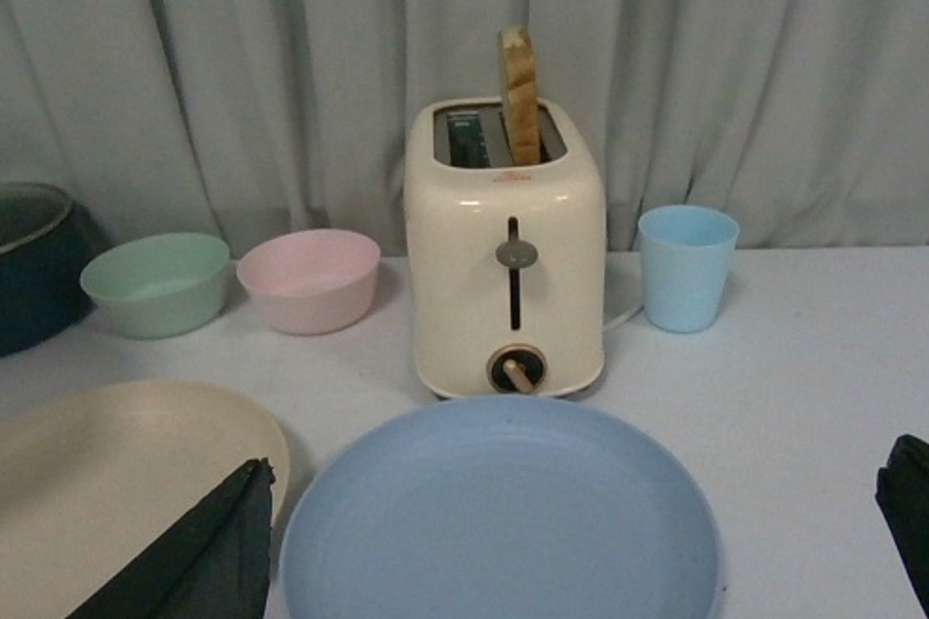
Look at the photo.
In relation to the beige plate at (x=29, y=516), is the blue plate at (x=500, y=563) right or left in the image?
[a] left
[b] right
b

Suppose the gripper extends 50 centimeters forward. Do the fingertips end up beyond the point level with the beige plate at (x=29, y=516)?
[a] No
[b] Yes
b

